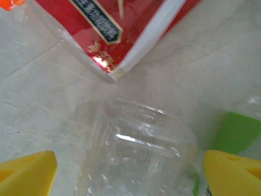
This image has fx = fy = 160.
From the wrist camera's point of view, how high or low is the red-labelled bottle at pixel <114, 24> relative to the gripper's aim (millimetres)? Count up as positive. +71
Compute the lateral displacement of the red-labelled bottle at pixel <114, 24> from the center of the fingertips. Give it in millimetres. Use signs: + is left. +6
